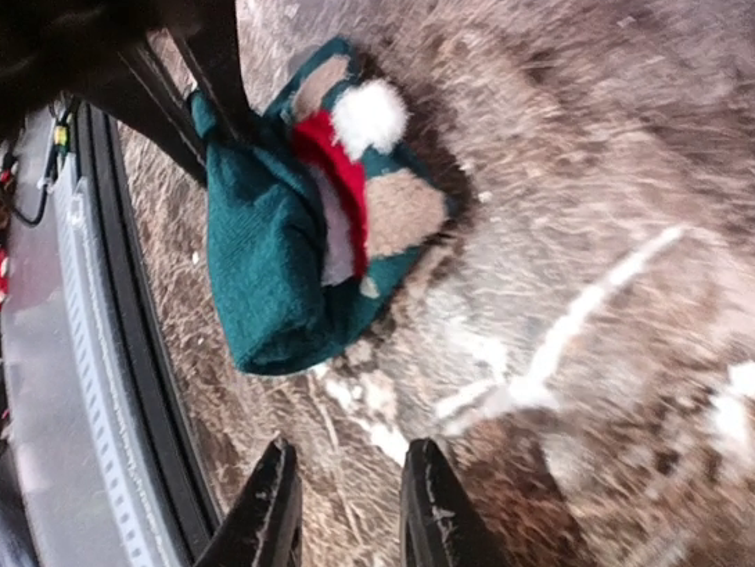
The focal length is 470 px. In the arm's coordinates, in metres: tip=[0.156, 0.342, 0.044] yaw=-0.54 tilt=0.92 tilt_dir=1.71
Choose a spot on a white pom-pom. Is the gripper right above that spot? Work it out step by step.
White pom-pom: at (369, 115)
Going straight down, the gripper lands at: (451, 431)
Error right in the image ≈ -0.009 m
Error up in the image ≈ 0.074 m
Image right, in the arm's axes = (cos(yaw), sin(yaw)) = (cos(-0.54), sin(-0.54)) = (0.858, -0.514)
Image up, in the arm's axes = (-sin(yaw), cos(yaw)) = (0.514, 0.858)
Move = error right * image right + error up * image up = -0.009 * (0.858, -0.514) + 0.074 * (0.514, 0.858) = (0.030, 0.068) m
New position = tip + move = (0.156, 0.342) + (0.030, 0.068) = (0.186, 0.410) m
Length of the move = sqrt(0.030^2 + 0.068^2) = 0.074 m
Lined up (within 0.02 m)? 0.074 >= 0.02, so no
